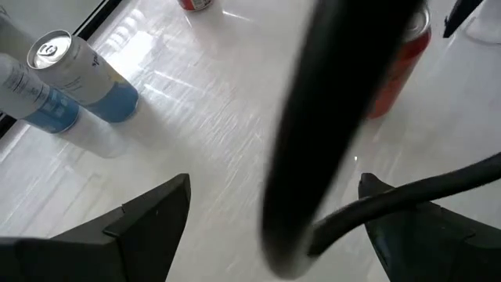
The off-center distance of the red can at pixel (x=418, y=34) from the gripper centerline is 115 millimeters right.
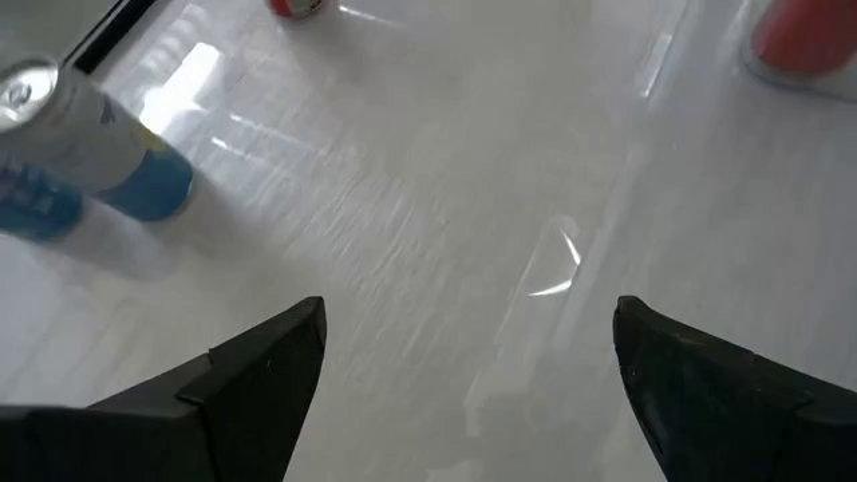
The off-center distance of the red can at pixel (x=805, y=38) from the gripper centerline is 234 millimeters right.
